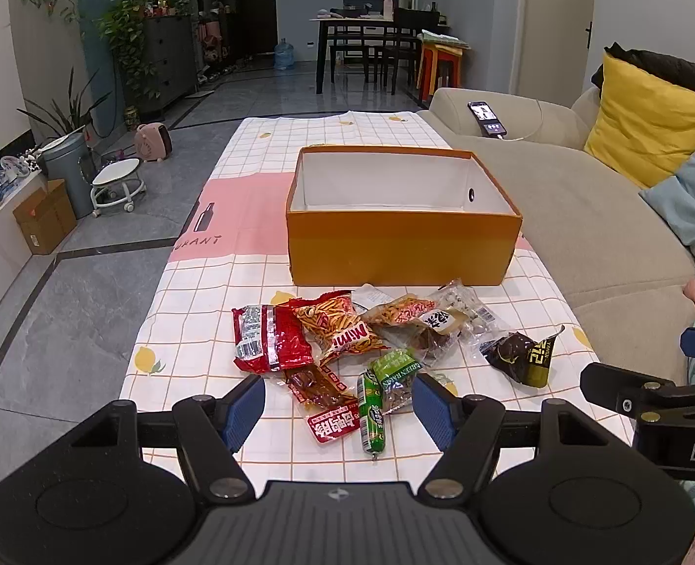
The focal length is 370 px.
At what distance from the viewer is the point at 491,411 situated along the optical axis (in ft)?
0.291

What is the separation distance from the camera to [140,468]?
0.056 m

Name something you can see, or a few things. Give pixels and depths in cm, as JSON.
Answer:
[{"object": "orange Mimi bag", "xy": [341, 327], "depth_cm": 37.2}, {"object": "stool", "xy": [118, 183], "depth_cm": 145.7}, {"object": "green packet", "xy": [398, 372], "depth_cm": 34.1}, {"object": "green sausage stick", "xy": [371, 418], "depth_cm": 31.8}, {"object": "empty orange box", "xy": [400, 249], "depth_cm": 44.6}, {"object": "red bag", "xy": [270, 340], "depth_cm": 37.4}]

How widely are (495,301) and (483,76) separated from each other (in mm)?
2534

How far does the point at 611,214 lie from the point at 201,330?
848mm

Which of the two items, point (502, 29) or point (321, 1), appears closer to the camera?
point (502, 29)

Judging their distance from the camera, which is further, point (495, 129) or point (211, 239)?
point (495, 129)

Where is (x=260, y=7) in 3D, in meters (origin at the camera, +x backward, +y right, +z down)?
(-4.292, -1.286, -4.185)

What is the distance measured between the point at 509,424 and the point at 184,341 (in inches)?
15.86

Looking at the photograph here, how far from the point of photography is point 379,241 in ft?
1.434

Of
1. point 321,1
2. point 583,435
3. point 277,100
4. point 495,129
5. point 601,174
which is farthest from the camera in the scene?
point 321,1

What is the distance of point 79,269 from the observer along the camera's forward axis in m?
1.143

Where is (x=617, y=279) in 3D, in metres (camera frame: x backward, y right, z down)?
(-0.518, 0.475, -0.010)

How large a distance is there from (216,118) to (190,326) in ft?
8.646

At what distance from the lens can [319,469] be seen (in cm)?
30.1

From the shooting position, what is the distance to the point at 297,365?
0.360 meters

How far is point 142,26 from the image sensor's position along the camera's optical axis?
79.80 inches

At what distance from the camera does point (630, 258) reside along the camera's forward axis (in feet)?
1.830
